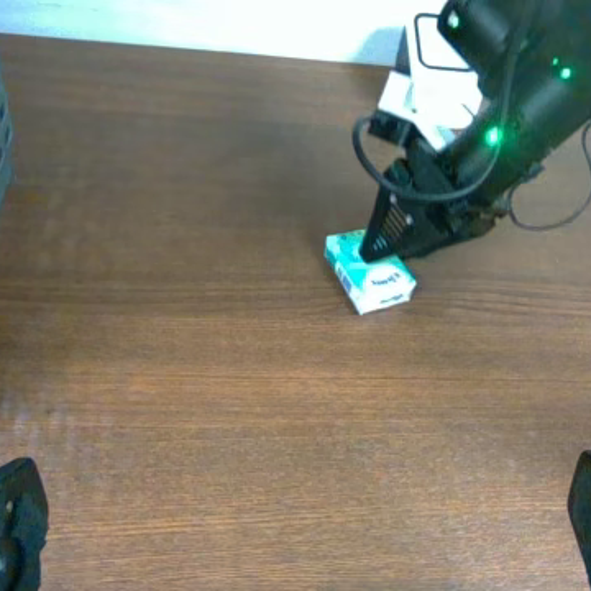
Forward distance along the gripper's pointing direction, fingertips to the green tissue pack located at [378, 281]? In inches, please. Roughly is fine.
13 inches
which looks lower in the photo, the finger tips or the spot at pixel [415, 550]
the spot at pixel [415, 550]
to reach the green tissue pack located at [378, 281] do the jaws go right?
yes
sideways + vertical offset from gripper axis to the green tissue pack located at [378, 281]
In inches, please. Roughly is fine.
right: 2 inches, down: 5 inches
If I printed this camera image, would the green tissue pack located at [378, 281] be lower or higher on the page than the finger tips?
higher
